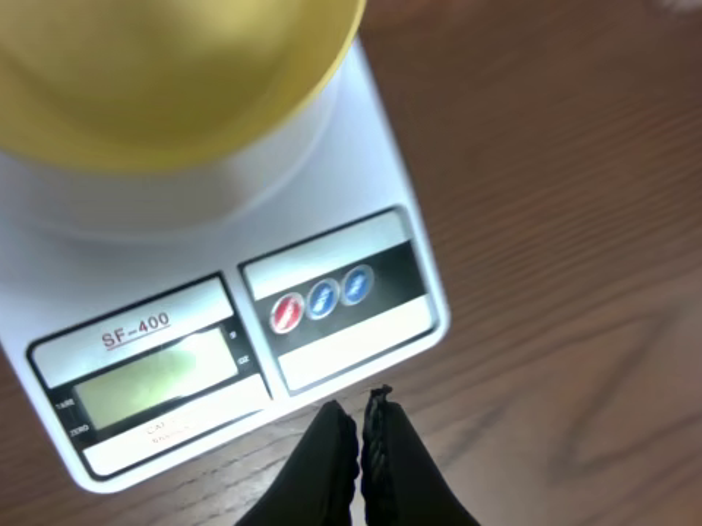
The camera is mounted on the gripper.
Prompt: Which is farther out, the spot at (281,395) or the bowl @ (111,73)?
Response: The spot at (281,395).

Prompt: Which is farther out, the spot at (426,417) or the spot at (331,329)?
Response: The spot at (426,417).

Prompt: Which is farther out, the spot at (677,183) or the spot at (132,466)?
Response: The spot at (677,183).

Prompt: Which is farther out, the spot at (322,290) or the spot at (512,485)?
Response: The spot at (512,485).

Prompt: The spot at (132,466) to the spot at (512,485), how far?
Response: About 6.6 inches.

Prompt: I'd like to know the distance between the spot at (677,183) and the bowl @ (111,73).
Response: About 10.6 inches.

Prompt: Please determine how far apart the spot at (322,290) and the spot at (426,417) are.
Response: About 3.2 inches.

